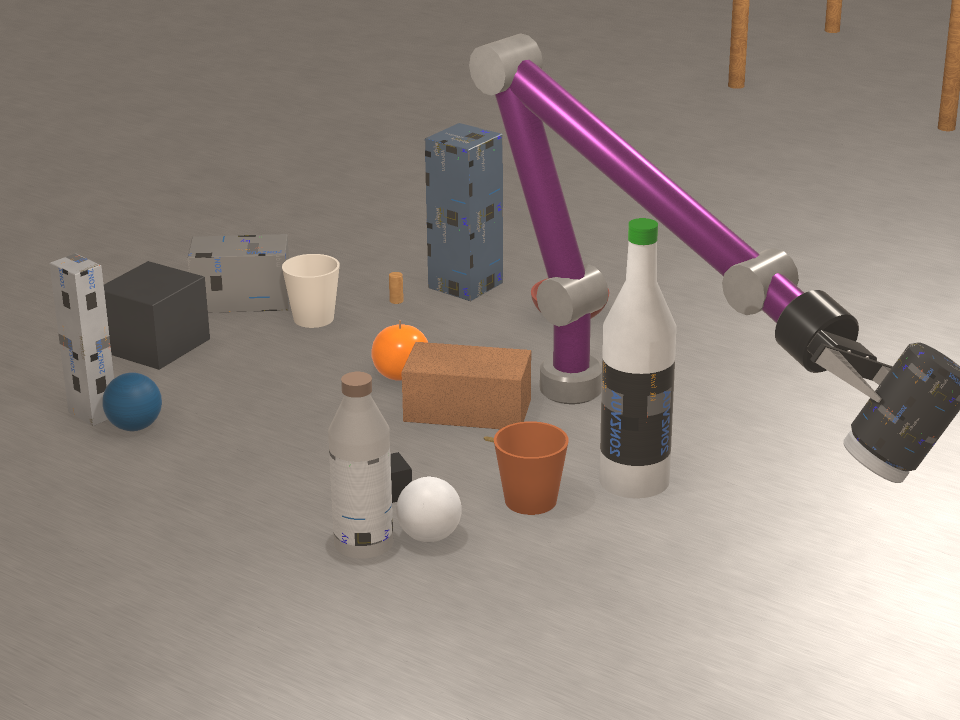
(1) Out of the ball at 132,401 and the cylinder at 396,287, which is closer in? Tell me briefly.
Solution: the ball
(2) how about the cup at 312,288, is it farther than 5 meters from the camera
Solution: no
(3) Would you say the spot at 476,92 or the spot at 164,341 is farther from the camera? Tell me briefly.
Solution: The spot at 476,92 sits farther back.
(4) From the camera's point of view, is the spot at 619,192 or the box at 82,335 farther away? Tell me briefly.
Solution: The spot at 619,192 is deeper.
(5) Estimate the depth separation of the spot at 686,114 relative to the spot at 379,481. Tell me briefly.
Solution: About 1.20 meters.
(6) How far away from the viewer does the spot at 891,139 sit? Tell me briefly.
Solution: Somewhere near 2.91 meters.
